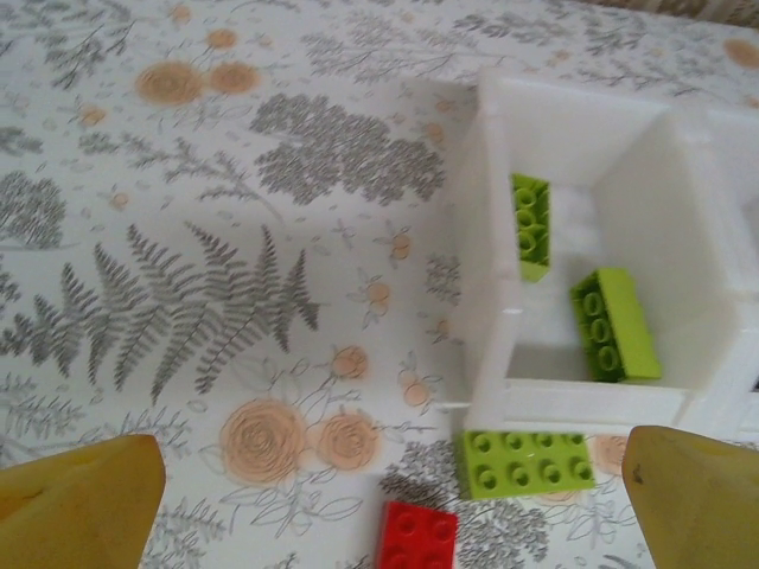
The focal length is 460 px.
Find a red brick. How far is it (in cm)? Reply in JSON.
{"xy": [418, 536], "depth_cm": 19.8}
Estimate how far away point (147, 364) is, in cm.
22.9
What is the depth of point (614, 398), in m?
0.22
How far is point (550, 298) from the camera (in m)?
0.28
